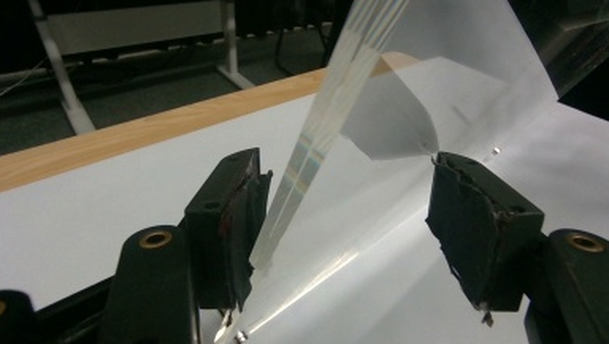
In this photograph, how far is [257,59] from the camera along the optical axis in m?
2.127

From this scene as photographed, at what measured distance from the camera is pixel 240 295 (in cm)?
8.3

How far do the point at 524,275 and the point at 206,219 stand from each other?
69 millimetres

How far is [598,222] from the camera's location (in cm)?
29.6

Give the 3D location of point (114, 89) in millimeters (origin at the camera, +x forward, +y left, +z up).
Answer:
(1781, 970, 423)

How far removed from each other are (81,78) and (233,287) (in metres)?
2.083

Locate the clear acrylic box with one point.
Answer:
[422, 78]

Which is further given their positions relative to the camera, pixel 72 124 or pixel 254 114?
pixel 72 124

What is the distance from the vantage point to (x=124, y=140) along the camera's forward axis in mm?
370

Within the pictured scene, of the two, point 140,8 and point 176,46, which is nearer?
point 140,8

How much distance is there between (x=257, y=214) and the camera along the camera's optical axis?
0.307 feet

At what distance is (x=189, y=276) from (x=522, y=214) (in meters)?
0.065

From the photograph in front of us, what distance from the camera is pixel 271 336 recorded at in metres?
0.202

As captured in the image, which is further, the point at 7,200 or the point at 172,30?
the point at 172,30

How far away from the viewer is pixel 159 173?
30.6 centimetres

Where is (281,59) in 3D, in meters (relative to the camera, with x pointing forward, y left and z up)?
(2.156, 0.143, 0.707)

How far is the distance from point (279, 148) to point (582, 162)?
0.334m

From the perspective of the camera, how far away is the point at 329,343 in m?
0.201
